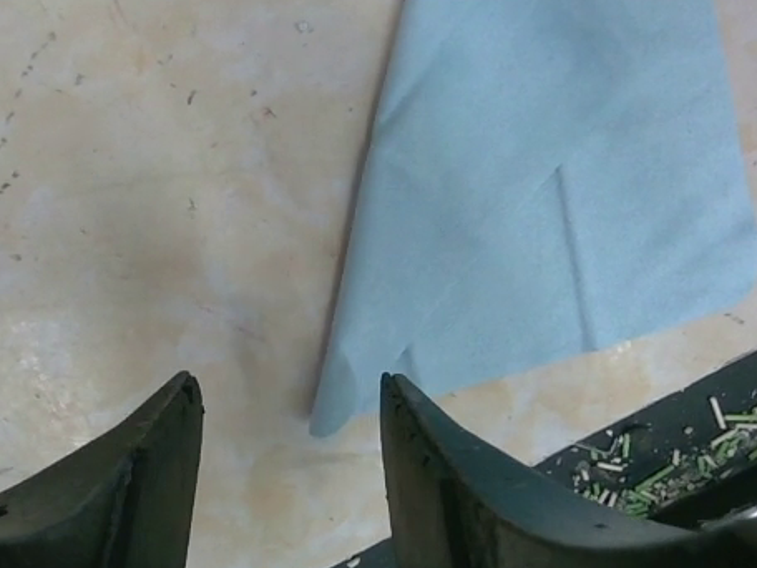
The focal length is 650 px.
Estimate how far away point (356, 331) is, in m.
0.174
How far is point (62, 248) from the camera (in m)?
0.170
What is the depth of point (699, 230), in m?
0.170
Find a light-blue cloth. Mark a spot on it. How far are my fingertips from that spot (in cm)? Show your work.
Where the fingertips would meet: at (291, 392), depth ≈ 14.9 cm
Light-blue cloth: at (553, 206), depth ≈ 16.9 cm
Forward = object depth − fingertip depth = 16.9 − 14.9 = 2.0 cm
Right of the fingertips ≈ 6.9 cm
Down from the fingertips ≈ -4.6 cm
Total distance = √(forward² + right² + down²) = √(2.0² + 6.9² + (-4.6)²) = 8.5 cm
